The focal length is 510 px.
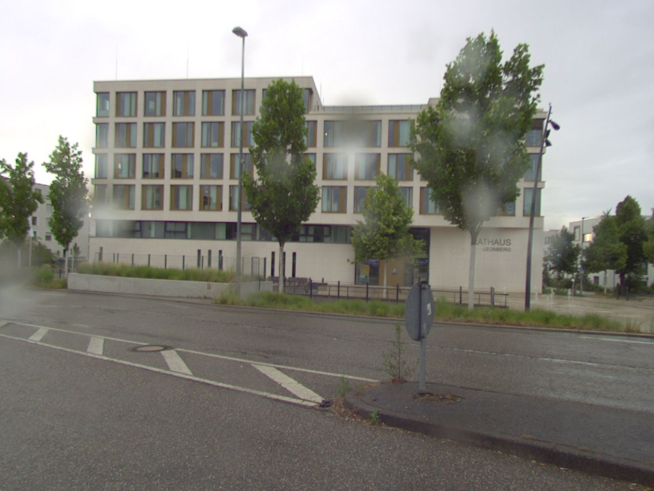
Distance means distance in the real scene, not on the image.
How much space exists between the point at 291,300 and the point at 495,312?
714cm

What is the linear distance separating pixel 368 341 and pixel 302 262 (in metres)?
43.2

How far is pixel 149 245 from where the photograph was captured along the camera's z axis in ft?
175

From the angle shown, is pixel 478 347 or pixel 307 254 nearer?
pixel 478 347

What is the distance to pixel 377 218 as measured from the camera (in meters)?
28.7

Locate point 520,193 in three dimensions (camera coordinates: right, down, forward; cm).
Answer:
(550, -143, 1482)

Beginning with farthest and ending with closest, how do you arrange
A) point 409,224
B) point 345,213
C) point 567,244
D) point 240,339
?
point 567,244
point 345,213
point 409,224
point 240,339

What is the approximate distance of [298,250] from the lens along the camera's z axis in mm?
53016

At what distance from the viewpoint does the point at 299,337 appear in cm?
1030

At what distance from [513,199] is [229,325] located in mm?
8875

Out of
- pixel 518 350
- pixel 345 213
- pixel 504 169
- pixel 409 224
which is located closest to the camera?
pixel 518 350

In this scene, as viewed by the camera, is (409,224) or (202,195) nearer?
(409,224)

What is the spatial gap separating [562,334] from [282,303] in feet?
28.2

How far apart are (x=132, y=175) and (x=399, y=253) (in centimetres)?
3679

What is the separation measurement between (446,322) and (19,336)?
9.88 meters

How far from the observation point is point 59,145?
24.9 meters

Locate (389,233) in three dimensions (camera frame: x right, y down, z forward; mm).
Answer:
(3292, -647, 27424)

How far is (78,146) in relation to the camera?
25.3 m

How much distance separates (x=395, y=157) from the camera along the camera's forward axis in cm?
5147

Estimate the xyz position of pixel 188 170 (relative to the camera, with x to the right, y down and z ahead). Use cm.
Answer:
(-1478, -772, 5358)

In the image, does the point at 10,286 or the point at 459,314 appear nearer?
the point at 459,314

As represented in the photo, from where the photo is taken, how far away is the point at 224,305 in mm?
17360

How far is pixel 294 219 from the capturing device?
705 inches
